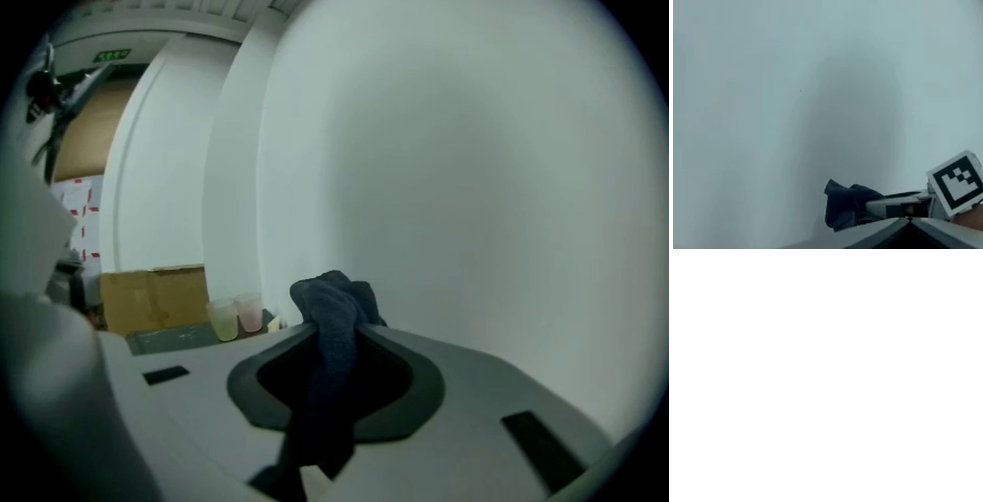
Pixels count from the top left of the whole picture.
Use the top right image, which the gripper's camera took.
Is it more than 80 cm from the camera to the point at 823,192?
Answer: nope
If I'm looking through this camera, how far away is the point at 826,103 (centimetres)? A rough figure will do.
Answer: Around 39 cm.
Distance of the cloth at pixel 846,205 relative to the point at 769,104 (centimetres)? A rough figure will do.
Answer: It's about 24 cm.
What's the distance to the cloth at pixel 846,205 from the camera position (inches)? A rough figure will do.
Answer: Roughly 11 in from the viewpoint.
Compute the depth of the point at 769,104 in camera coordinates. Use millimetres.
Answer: The point at 769,104 sits about 362 mm away.
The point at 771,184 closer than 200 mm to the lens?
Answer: nope
